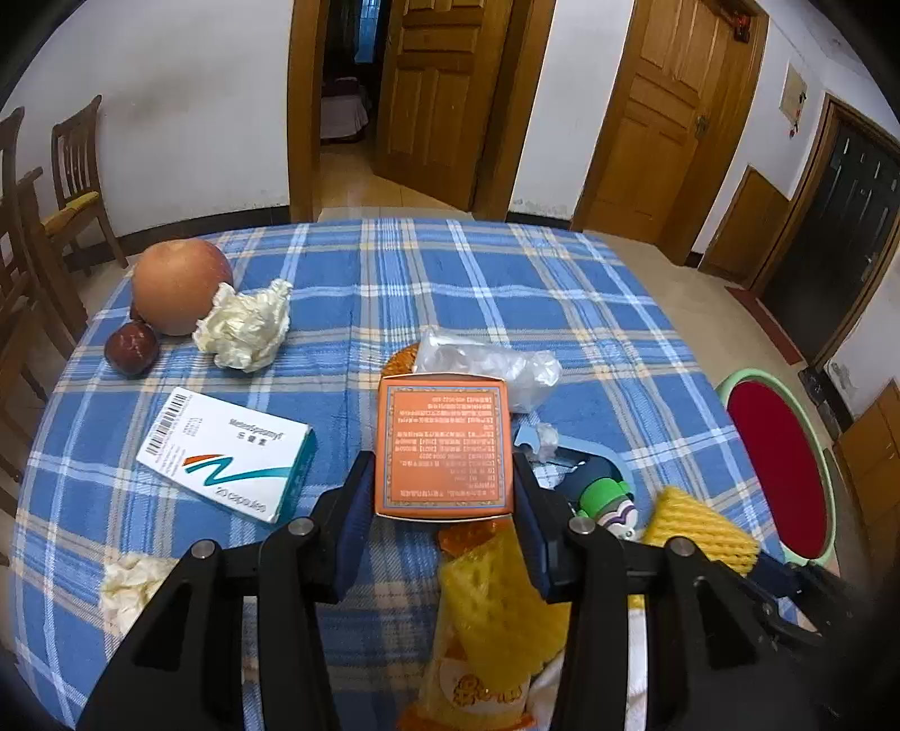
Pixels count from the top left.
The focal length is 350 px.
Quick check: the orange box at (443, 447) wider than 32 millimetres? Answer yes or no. yes
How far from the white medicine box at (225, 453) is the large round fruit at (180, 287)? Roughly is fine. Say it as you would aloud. one hundred fourteen millimetres
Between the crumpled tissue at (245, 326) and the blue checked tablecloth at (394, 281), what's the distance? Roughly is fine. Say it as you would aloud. one hundred twenty-eight millimetres
